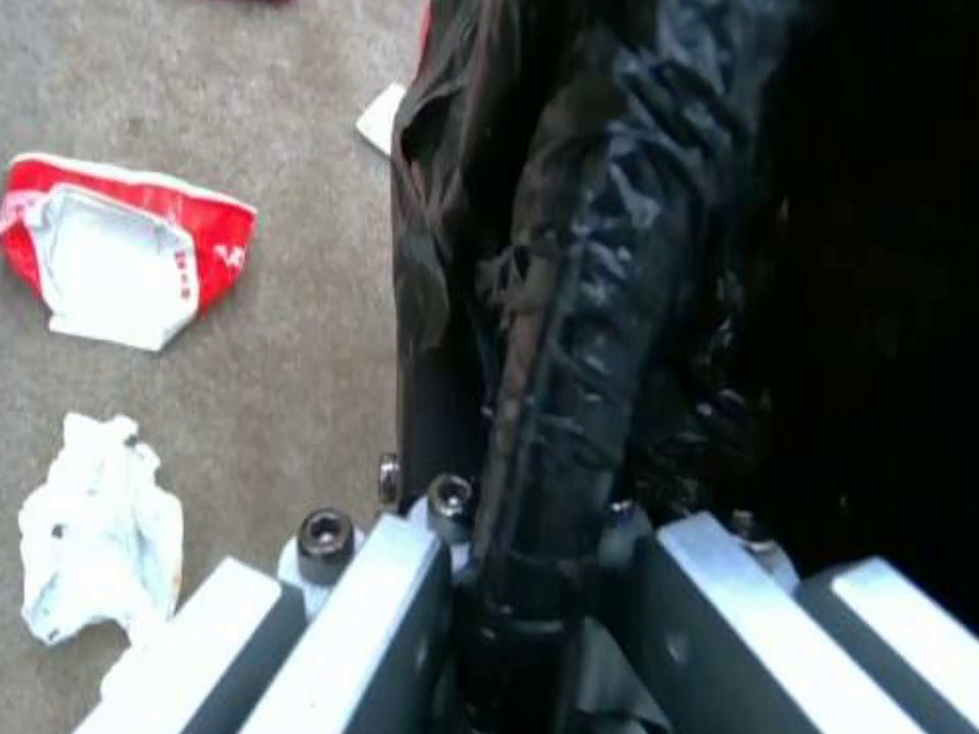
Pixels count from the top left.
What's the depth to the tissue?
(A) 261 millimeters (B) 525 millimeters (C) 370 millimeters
C
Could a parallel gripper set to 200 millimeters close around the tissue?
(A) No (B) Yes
B
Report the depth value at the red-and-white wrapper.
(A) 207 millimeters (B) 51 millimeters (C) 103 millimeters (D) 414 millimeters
D
